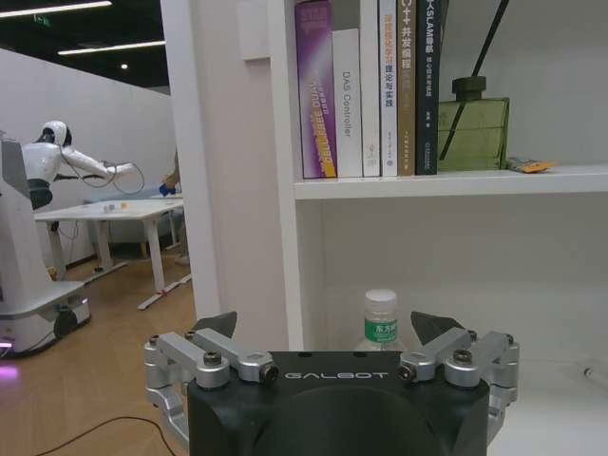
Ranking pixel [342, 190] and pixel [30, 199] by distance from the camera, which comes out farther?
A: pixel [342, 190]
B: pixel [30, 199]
B
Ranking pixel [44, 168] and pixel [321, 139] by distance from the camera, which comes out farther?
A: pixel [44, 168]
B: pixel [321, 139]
A
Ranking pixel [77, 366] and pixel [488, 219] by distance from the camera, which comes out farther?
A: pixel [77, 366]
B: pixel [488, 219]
A
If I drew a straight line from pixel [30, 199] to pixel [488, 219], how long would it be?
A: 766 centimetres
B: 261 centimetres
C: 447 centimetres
B
